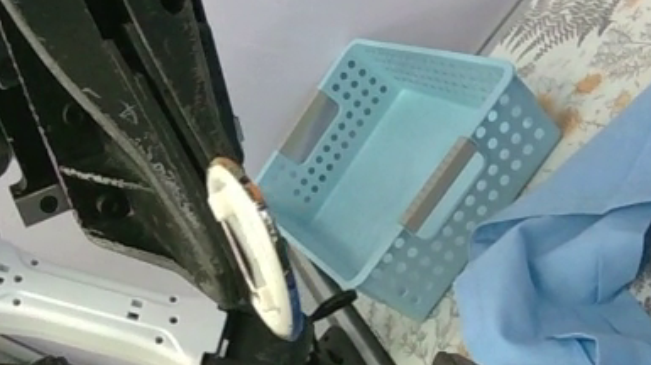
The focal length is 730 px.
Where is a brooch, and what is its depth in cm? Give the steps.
Location: (249, 240)
Edges: (218, 158), (295, 336)
Size in pixels = √((295 − 218)² + (336 − 158)²) = 194 px
True size ≈ 4.3 cm
Distance = focal length × true size ÷ size in pixels = 730 × 4.3 ÷ 194 = 16.2 cm
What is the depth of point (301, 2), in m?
0.756
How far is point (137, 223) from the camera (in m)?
0.222
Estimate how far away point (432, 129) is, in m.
0.726
